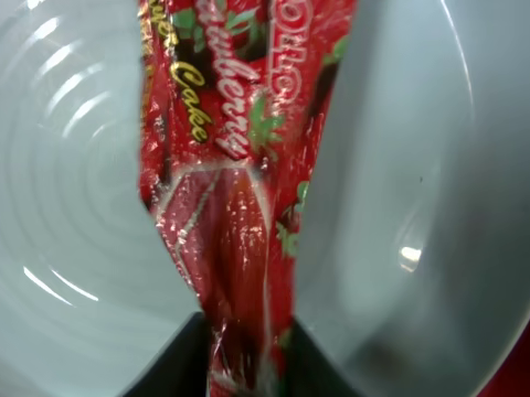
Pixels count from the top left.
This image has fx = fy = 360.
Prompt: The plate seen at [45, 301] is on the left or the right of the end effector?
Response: left

